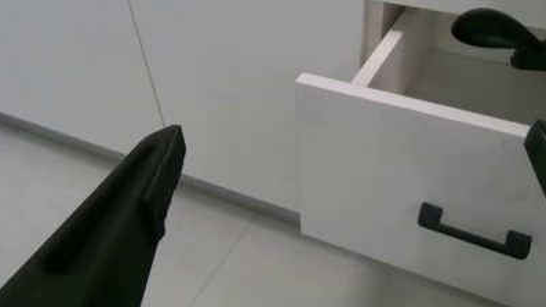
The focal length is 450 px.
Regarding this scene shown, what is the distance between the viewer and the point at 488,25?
1.113 ft

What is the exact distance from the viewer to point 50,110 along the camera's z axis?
3.320 ft

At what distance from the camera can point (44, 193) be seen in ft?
3.422

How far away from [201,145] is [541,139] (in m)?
0.746

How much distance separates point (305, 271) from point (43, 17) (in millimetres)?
645

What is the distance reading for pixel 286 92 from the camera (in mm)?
672

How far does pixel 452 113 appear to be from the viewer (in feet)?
1.136

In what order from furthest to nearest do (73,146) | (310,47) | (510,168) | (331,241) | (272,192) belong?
(73,146) > (272,192) > (310,47) > (331,241) > (510,168)

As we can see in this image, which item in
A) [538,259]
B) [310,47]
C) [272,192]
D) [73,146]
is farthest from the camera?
[73,146]

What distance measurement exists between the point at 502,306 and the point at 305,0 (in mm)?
597

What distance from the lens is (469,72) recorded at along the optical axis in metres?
0.689

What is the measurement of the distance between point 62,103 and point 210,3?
48.5 cm

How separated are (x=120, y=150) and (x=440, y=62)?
2.152 feet

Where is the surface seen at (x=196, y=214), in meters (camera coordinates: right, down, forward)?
(-0.155, 0.128, 0.959)

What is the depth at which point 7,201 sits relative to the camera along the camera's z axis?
3.384ft

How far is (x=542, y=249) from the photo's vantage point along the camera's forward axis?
1.211 feet

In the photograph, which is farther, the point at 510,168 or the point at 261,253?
the point at 261,253

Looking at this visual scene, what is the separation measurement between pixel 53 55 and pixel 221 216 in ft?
1.430

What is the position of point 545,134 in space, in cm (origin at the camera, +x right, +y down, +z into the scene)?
(7.4, -0.5, 11.5)

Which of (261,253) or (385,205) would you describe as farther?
(261,253)

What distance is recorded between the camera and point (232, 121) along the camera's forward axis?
0.761 meters

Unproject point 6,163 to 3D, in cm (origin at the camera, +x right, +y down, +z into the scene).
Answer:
(-61.4, 2.4, 112.6)
